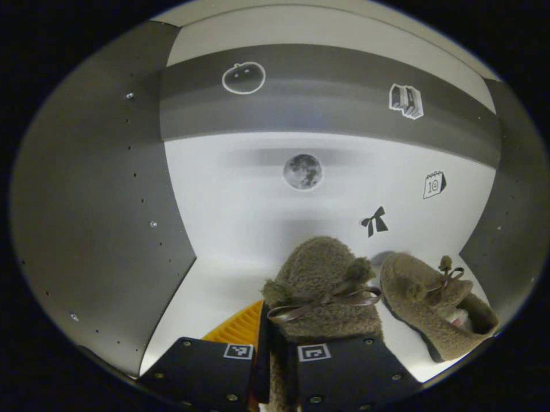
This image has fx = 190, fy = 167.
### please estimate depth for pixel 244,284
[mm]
approximately 217 mm

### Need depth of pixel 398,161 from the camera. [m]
approximately 0.15 m

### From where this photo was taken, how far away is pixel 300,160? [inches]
approximately 7 in

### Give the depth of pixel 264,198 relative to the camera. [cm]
approximately 20 cm

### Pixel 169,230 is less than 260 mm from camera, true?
yes

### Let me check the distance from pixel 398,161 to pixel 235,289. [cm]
approximately 26 cm

